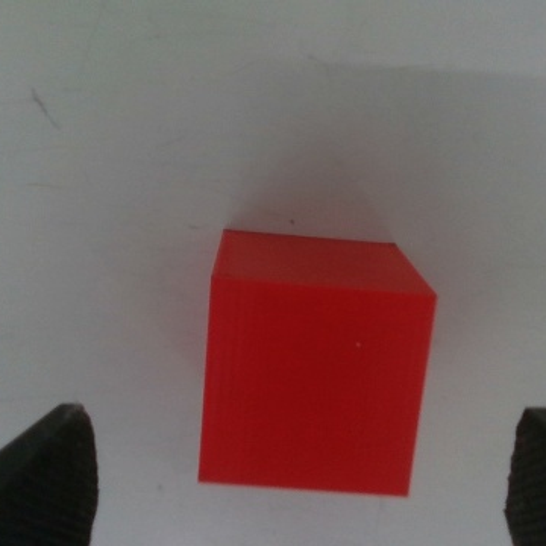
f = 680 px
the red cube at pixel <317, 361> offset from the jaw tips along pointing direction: 3 cm
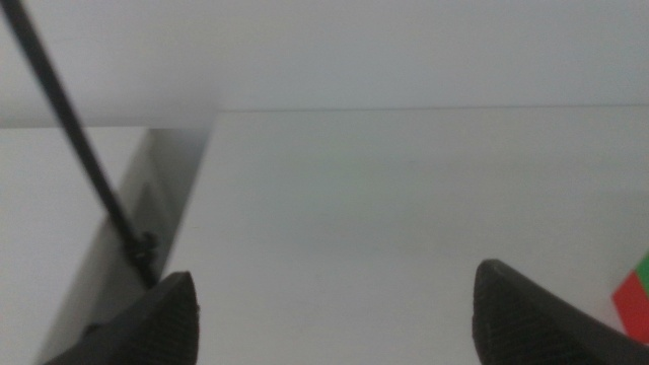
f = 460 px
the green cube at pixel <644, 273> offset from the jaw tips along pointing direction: 26 cm
